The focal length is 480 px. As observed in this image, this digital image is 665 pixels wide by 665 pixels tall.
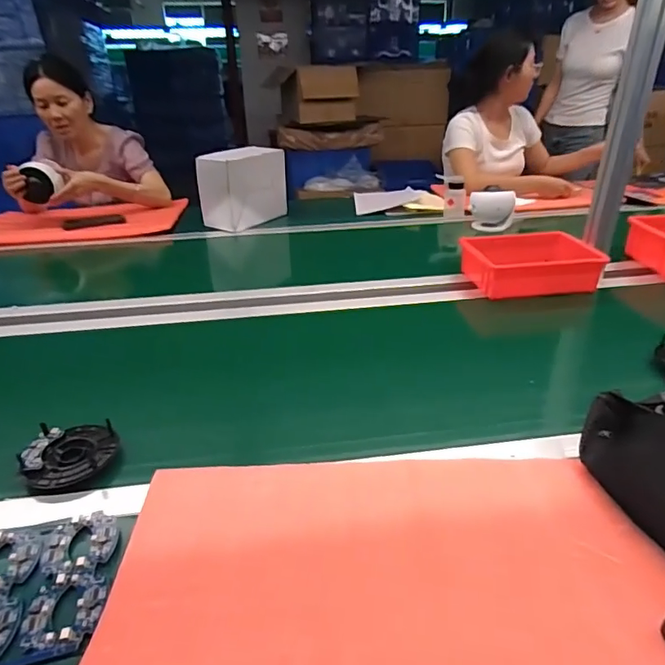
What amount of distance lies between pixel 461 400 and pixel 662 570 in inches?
22.14

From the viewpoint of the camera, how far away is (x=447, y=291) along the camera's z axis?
100.6cm

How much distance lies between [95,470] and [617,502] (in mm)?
548

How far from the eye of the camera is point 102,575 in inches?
16.92

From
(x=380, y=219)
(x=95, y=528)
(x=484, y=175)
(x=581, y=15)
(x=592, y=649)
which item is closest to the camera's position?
(x=592, y=649)

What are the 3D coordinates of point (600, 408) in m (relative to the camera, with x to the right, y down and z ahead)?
(0.303, 0.086, 0.543)

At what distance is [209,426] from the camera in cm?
126.1

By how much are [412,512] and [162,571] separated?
0.785 feet

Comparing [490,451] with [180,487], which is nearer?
[180,487]

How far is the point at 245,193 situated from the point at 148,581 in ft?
3.564

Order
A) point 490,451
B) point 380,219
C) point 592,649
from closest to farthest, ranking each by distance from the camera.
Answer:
1. point 592,649
2. point 490,451
3. point 380,219

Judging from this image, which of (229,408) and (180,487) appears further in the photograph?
(229,408)

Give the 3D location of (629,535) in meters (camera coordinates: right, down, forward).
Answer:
(0.278, 0.190, 0.449)

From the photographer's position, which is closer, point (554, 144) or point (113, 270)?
point (113, 270)

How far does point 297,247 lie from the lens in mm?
1553

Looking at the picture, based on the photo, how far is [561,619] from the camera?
38.7 cm

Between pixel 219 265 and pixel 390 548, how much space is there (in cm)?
115.4

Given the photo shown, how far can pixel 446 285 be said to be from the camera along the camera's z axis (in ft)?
3.393

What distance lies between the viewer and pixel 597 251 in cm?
94.0

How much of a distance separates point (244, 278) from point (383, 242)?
460mm

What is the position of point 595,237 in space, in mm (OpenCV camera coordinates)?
(530, -191, 965)

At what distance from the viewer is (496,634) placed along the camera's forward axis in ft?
1.261

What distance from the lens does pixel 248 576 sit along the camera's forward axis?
421mm
